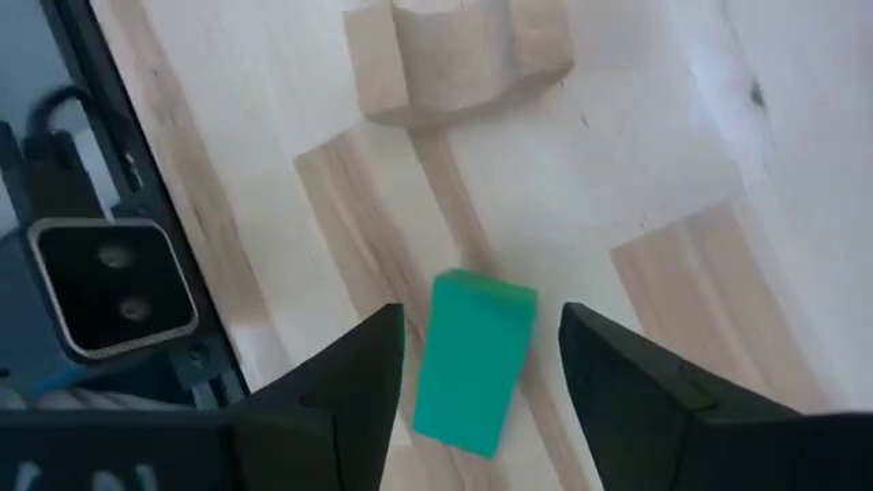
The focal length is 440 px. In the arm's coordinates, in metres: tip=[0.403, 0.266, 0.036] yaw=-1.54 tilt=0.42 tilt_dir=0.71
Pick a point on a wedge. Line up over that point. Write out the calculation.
Wedge: pixel (472, 358)
Where the gripper would land: (490, 313)
Error right in the image: about -0.005 m
Error up in the image: about -0.015 m
Image right, in the arm's axes = (cos(yaw), sin(yaw)) = (cos(-1.54), sin(-1.54)) = (0.031, -1.000)
Image up, in the arm's axes = (-sin(yaw), cos(yaw)) = (1.000, 0.031)
Move = error right * image right + error up * image up = -0.005 * (0.031, -1.000) + (-0.015) * (1.000, 0.031) = (-0.015, 0.005) m
New position = tip + move = (0.403, 0.266) + (-0.015, 0.005) = (0.388, 0.271) m
Distance to move = sqrt((-0.015)^2 + 0.005^2) = 0.016 m
Lined up already (within 0.02 m)? 0.016 < 0.02, so yes
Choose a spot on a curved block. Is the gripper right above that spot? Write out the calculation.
Curved block: pixel (457, 55)
Where the gripper would land: (490, 313)
Error right in the image: about -0.010 m
Error up in the image: about 0.070 m
Image right, in the arm's axes = (cos(yaw), sin(yaw)) = (cos(-1.54), sin(-1.54)) = (0.031, -1.000)
Image up, in the arm's axes = (-sin(yaw), cos(yaw)) = (1.000, 0.031)
Move = error right * image right + error up * image up = -0.010 * (0.031, -1.000) + 0.070 * (1.000, 0.031) = (0.070, 0.012) m
New position = tip + move = (0.403, 0.266) + (0.070, 0.012) = (0.473, 0.278) m
Distance to move = sqrt(0.070^2 + 0.012^2) = 0.071 m
Lined up (within 0.02 m)? 0.071 >= 0.02, so no
